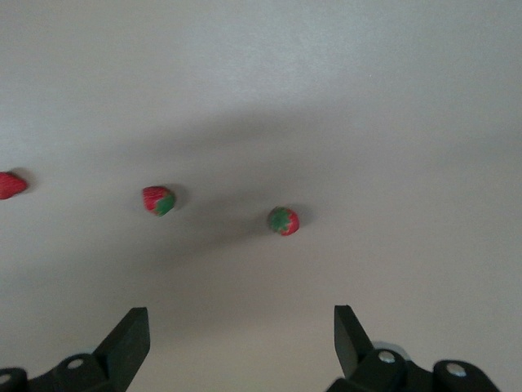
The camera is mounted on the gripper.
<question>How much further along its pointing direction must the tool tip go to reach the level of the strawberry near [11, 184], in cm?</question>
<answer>Roughly 19.5 centimetres.</answer>
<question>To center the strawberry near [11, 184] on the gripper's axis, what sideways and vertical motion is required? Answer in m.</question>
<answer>Move 0.268 metres left and 0.052 metres up.</answer>
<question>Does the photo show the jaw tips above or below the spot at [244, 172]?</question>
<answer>The jaw tips appear below the spot at [244, 172] in the photo.</answer>
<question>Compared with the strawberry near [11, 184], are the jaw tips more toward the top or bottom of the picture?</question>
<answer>The jaw tips are closer to the bottom edge than the strawberry near [11, 184].</answer>
